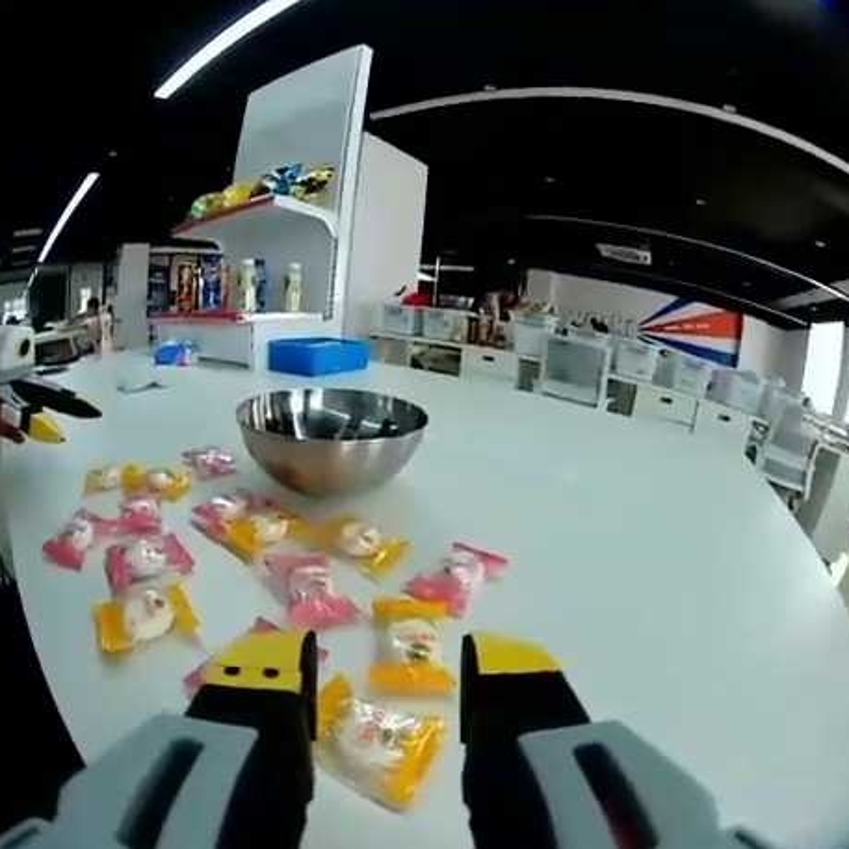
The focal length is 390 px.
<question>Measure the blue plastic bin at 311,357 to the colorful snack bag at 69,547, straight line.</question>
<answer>Roughly 0.851 meters.</answer>
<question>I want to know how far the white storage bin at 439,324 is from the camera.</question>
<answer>Its depth is about 2.719 meters.</answer>
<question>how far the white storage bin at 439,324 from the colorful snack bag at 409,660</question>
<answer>2.733 meters</answer>
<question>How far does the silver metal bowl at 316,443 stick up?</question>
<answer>Its top is 0.088 meters up.</answer>
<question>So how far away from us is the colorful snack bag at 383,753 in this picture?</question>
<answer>I'd say 0.143 meters.</answer>
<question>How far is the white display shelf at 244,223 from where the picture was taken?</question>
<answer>It's 1.168 meters away.</answer>
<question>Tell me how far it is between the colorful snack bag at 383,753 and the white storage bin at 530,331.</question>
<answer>About 2.418 meters.</answer>
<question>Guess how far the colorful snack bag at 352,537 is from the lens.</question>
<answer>0.317 meters, roughly.</answer>
